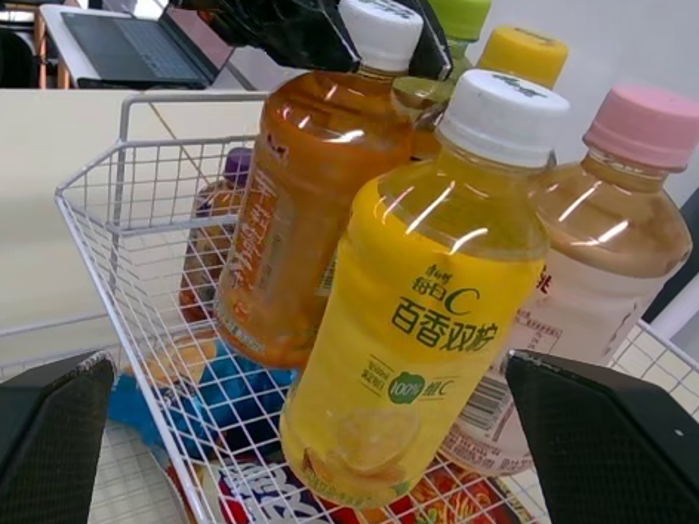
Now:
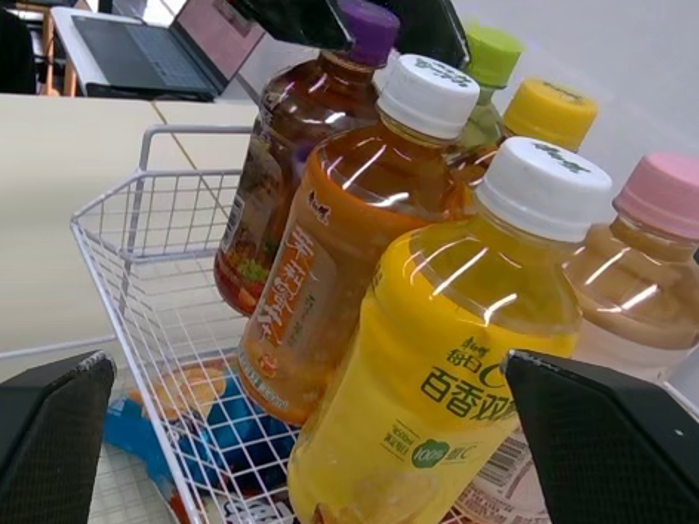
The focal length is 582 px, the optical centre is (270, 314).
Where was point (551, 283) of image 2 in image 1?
[517, 211]
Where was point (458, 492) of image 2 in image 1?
[442, 433]
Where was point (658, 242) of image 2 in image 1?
[627, 172]
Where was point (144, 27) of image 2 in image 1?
[133, 21]
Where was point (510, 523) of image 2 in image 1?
[498, 466]
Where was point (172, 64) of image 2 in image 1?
[162, 56]
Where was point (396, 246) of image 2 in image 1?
[366, 189]
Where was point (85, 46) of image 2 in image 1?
[75, 43]
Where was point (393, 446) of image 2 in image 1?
[370, 382]
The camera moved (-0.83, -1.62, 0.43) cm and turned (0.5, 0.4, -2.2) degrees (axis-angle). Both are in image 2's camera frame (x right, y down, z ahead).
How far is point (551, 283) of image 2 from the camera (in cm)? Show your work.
Same point in image 1: (517, 211)
Lens distortion: small
With the camera's turn undone = (517, 211) rotated by (-0.5, -0.4, 2.2) degrees = (516, 226)
Shift in y = 226 - 283 = -57 px
Pixels from centre = 226 - 314 = -88 px
Depth = (focal length · move down - pixels from centre · move ahead) / shift = (582 · (-1.62) - (-88) · 0.43) / (-57) = (-942.84 - (-37.84)) / (-57) = -905 / (-57) = 15.9 cm
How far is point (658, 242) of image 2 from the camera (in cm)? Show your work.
Same point in image 1: (627, 172)
Lens distortion: small
With the camera's turn undone = (627, 172) rotated by (-0.5, -0.4, 2.2) degrees = (626, 192)
Shift in y = 192 - 242 = -50 px
Pixels from centre = 192 - 314 = -122 px
Depth = (focal length · move down - pixels from centre · move ahead) / shift = (582 · (-1.62) - (-122) · 0.43) / (-50) = (-942.84 - (-52.46)) / (-50) = -890.38 / (-50) = 17.8 cm
